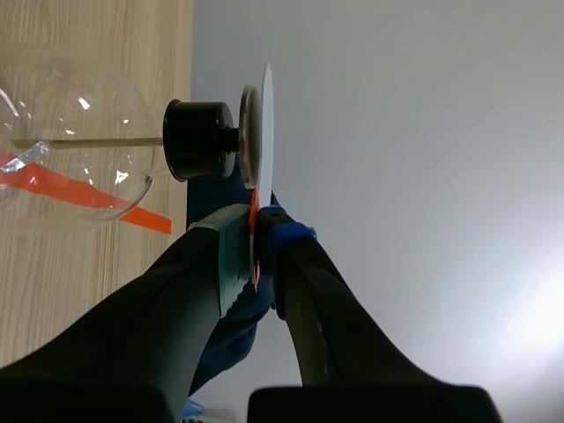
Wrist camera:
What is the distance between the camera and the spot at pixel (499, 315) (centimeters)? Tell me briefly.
Depth: 137.8 centimeters.
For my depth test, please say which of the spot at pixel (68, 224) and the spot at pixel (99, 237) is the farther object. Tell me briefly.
The spot at pixel (99, 237), I'd say.
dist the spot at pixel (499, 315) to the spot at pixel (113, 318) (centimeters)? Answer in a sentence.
It comes to 163.9 centimeters.
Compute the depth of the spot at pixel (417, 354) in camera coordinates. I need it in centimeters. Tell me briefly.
Roughly 154.8 centimeters.
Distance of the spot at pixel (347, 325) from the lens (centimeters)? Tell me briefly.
Roughly 6.7 centimeters.
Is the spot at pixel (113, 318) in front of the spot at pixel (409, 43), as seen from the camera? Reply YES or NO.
YES
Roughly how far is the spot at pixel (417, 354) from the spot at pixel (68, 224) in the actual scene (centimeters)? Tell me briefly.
Straight line: 162.9 centimeters.
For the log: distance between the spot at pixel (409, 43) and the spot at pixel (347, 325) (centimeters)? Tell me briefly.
98.6 centimeters or so.
